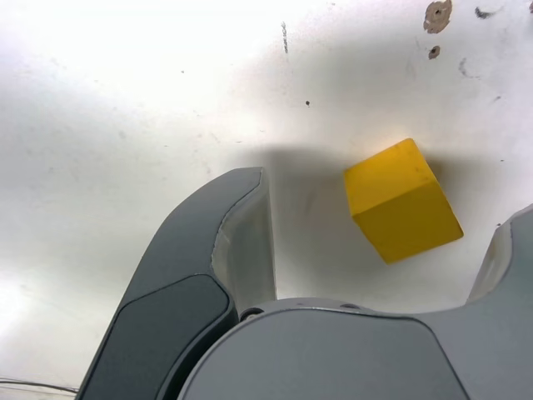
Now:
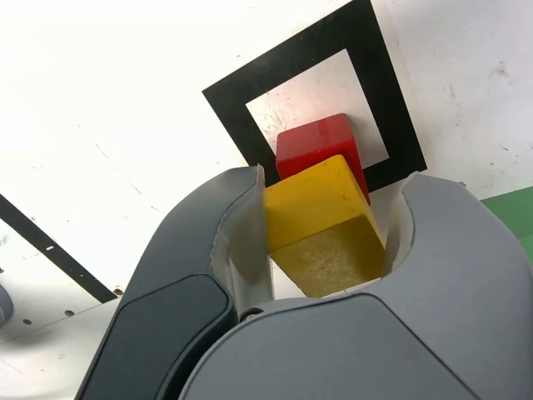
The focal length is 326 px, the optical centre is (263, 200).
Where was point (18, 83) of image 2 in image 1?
out of view
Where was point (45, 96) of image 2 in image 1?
out of view
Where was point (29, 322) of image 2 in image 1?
out of view
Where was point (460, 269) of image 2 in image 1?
out of view
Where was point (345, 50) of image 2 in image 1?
out of view
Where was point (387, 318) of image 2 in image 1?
on the gripper
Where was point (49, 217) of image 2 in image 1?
out of view
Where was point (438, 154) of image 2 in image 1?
out of view
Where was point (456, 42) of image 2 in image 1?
out of view
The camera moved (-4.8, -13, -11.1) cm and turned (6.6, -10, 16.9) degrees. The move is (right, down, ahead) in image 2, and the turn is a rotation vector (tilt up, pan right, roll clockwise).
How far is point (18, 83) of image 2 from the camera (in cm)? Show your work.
Same point in image 1: out of view, so can't triangulate
Depth by eye ≈ 18.9 cm
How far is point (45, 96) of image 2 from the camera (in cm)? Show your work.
Same point in image 1: out of view, so can't triangulate
Depth by eye ≈ 19.2 cm
